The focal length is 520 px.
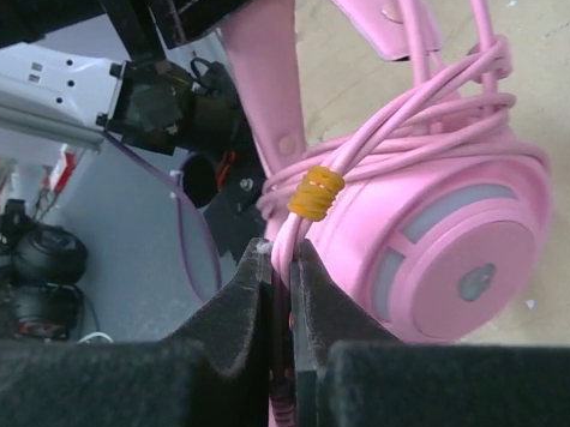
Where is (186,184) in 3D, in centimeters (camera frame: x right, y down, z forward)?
(-11.9, -3.6, 63.2)

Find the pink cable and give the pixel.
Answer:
(371, 149)

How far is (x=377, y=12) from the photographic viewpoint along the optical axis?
0.579 feet

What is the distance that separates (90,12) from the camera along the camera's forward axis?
0.21 m

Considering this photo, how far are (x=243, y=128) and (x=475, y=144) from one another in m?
0.41

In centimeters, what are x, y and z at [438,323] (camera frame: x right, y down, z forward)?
(5.6, 4.0, 19.0)

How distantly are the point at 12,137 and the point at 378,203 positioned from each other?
0.99 m

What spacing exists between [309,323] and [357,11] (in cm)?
13.0

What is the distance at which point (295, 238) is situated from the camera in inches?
4.89

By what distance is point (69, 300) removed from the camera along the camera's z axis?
77.5 cm

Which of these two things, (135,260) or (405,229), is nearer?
(405,229)

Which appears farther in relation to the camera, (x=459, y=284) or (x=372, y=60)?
(x=372, y=60)

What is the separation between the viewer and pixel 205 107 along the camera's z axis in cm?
54.3

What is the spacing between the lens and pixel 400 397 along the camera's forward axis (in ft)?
0.11

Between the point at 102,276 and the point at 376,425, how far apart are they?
31.12 inches

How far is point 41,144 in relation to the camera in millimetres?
1049

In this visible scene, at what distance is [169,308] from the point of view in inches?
24.52

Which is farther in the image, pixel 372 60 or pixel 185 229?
pixel 185 229
